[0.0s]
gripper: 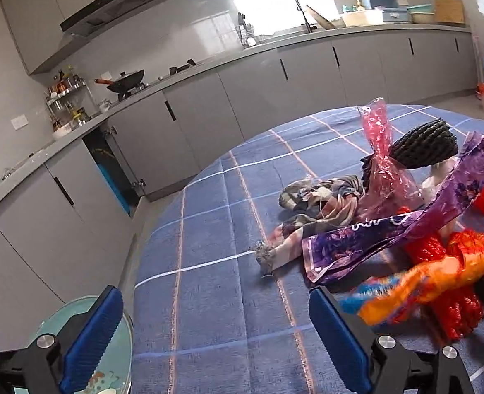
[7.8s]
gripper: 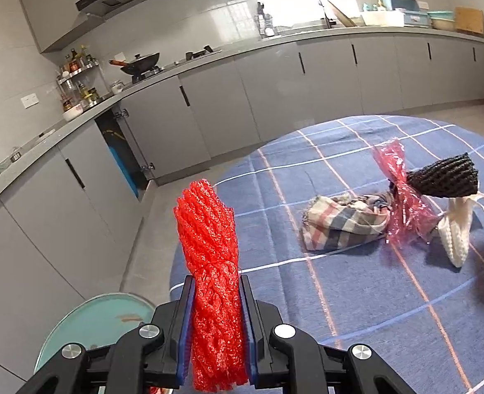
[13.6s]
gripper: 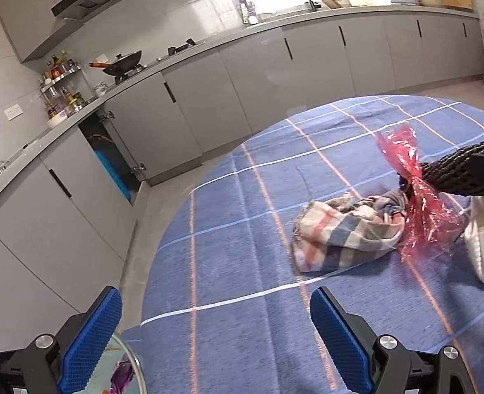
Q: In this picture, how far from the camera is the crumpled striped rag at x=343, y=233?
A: 0.18 m.
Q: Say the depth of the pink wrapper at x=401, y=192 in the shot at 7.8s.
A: 0.22 m.
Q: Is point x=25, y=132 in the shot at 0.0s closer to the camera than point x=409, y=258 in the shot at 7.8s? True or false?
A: False.
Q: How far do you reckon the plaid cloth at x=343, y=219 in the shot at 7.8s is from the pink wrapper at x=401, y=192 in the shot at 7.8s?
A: 0.07 m.
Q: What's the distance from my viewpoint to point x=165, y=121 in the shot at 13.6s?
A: 1.61 m.
